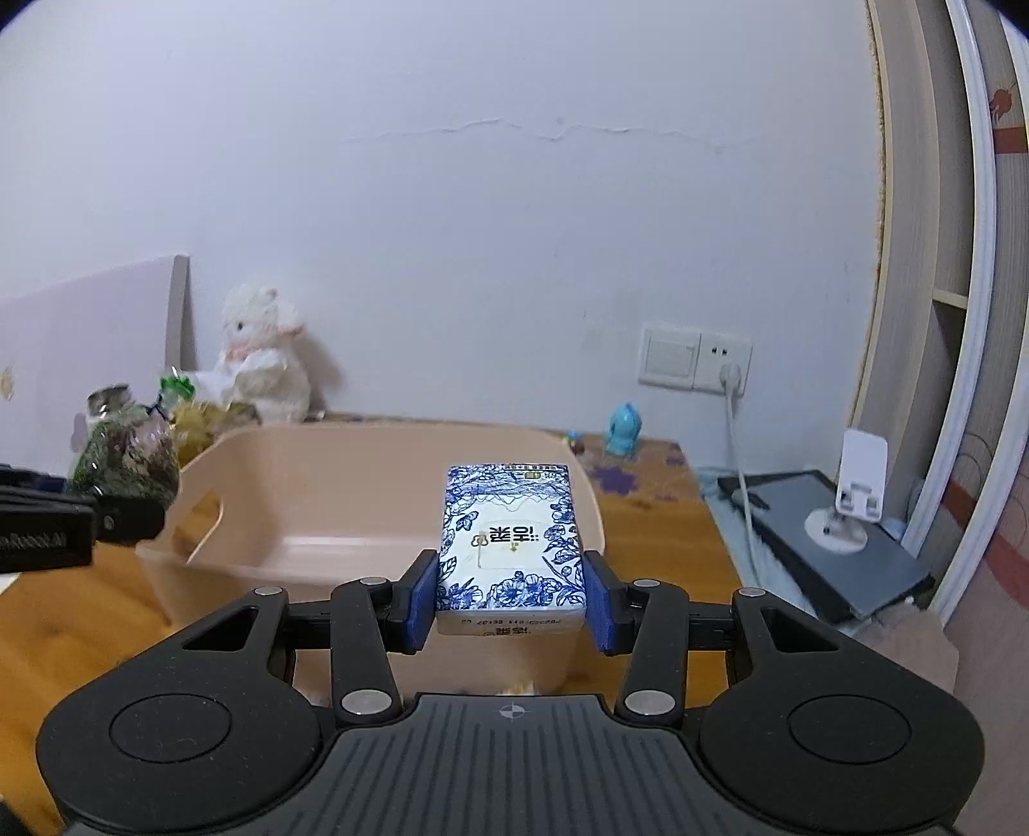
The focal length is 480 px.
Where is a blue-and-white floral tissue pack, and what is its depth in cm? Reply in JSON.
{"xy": [509, 552], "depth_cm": 13.5}
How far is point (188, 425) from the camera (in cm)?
56.1
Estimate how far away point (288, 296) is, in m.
0.694
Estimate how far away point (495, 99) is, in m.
0.547
